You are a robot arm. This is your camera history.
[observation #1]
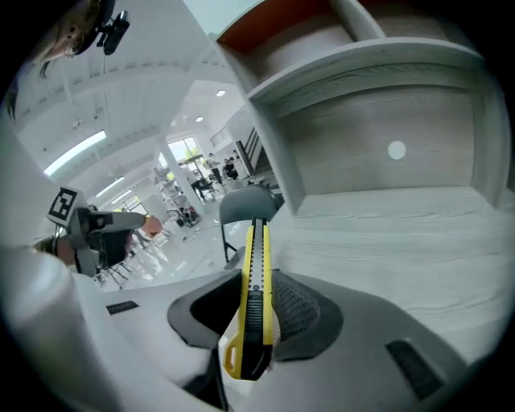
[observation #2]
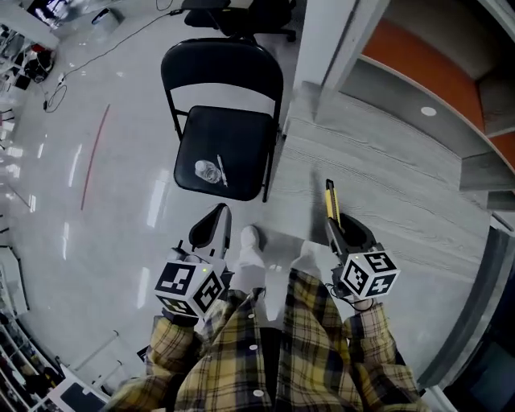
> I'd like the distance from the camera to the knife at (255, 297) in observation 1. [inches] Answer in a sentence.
That's 3.7 inches.
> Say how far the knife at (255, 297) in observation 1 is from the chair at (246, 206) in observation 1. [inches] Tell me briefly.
Somewhere around 21.3 inches.
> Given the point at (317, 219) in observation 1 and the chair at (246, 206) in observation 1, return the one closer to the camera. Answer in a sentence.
It's the point at (317, 219) in observation 1.
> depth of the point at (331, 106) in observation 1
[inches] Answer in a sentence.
It's roughly 9.1 inches from the lens.
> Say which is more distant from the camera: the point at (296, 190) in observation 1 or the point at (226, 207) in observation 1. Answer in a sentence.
It would be the point at (226, 207) in observation 1.
